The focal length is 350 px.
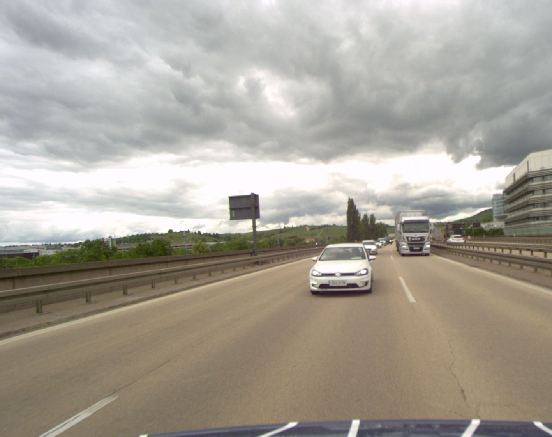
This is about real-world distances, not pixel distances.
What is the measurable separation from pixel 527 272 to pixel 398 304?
7624mm

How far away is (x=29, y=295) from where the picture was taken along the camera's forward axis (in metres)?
8.61

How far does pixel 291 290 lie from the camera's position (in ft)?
40.2

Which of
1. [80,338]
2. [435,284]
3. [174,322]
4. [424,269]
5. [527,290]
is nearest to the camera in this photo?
[80,338]

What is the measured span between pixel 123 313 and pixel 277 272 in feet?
33.7

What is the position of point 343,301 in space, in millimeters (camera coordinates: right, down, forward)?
(1910, 2288, 9524)

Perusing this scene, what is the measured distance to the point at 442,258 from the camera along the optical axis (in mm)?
24330

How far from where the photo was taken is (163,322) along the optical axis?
8475 mm

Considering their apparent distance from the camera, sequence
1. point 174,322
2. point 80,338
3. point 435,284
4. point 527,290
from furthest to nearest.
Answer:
point 435,284 → point 527,290 → point 174,322 → point 80,338

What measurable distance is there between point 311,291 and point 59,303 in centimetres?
639

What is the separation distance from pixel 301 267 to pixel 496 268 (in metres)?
11.3

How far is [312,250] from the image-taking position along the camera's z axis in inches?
1415

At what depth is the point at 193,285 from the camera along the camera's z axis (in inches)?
576

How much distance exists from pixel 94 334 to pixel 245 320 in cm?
282

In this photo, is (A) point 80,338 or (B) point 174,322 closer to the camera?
(A) point 80,338

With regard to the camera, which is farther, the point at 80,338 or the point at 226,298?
the point at 226,298

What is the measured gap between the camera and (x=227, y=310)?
9.33 meters

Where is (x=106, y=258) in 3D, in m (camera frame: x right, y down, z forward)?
(-36.28, 9.55, 90.39)

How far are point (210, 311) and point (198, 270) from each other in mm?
5898

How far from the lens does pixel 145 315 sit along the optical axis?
30.9 feet

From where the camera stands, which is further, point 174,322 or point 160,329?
point 174,322

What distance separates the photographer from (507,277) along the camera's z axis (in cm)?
1170

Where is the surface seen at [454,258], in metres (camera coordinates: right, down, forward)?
(12.47, 2.75, 22.58)
